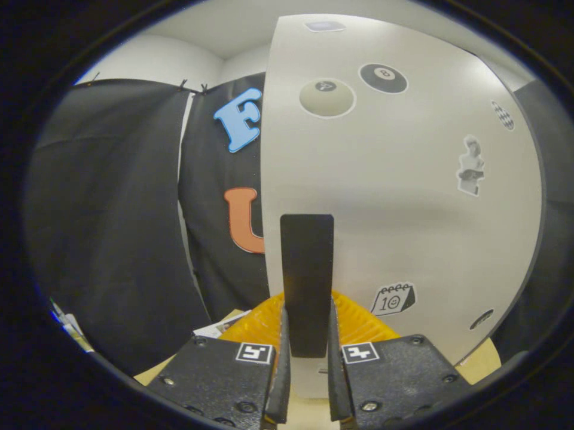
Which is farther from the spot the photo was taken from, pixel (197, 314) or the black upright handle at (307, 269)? The more distant is pixel (197, 314).
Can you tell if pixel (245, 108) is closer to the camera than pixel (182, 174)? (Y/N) Y
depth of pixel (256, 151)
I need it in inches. Roughly 31.5 in from the viewpoint.
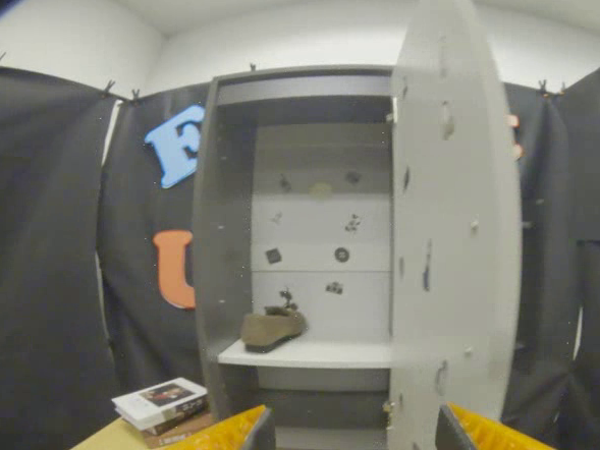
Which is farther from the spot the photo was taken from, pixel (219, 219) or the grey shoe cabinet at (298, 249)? The more distant is the grey shoe cabinet at (298, 249).
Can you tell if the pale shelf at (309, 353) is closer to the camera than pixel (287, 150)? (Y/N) Y
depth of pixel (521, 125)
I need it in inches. Roughly 38.0 in from the viewpoint.
